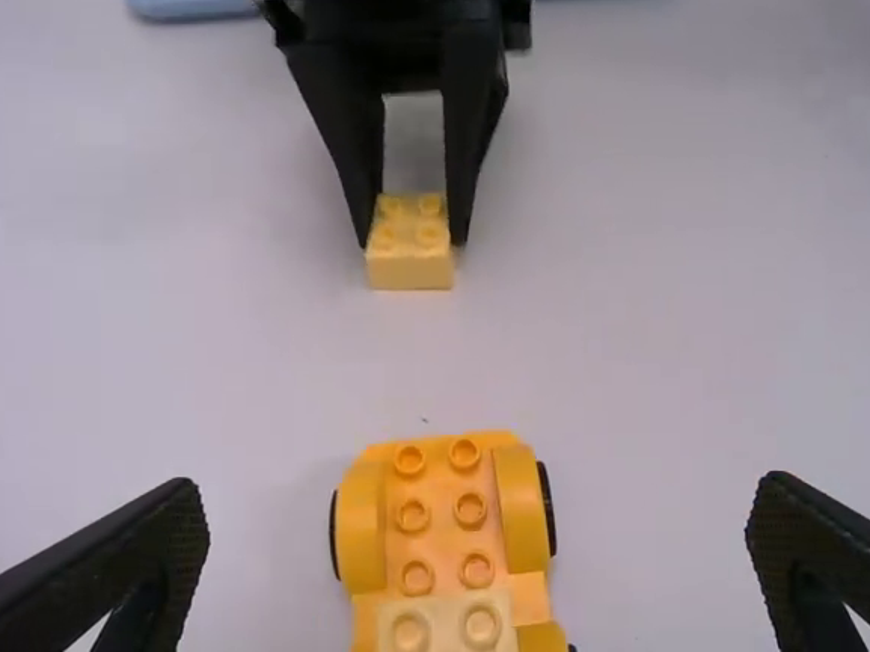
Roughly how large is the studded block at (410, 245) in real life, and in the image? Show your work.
True size ≈ 4.0 cm
Endpoints: (410, 193), (410, 290)
Size in pixels = 290 - 193 = 97 px
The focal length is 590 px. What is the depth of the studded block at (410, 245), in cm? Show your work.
Distance = focal length * true size / size in pixels = 590 * 4.0 / 97 = 24.3 cm
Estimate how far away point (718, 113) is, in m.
0.301
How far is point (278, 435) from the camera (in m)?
0.203
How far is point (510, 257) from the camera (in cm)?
24.8
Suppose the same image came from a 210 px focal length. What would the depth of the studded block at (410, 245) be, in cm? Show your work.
Distance = focal length * true size / size in pixels = 210 * 4.0 / 97 = 8.7 cm
